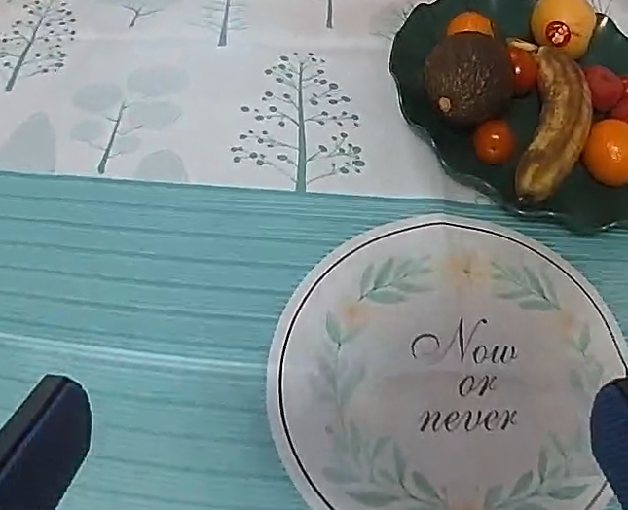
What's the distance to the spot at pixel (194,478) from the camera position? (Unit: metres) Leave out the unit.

0.271

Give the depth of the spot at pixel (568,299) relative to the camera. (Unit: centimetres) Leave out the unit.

33.0

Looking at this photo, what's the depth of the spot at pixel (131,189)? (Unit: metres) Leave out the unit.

0.355

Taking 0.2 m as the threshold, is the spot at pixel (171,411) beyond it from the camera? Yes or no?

yes

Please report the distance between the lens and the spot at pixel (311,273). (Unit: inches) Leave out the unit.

13.1

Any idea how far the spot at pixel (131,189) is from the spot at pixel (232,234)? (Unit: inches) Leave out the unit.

2.8

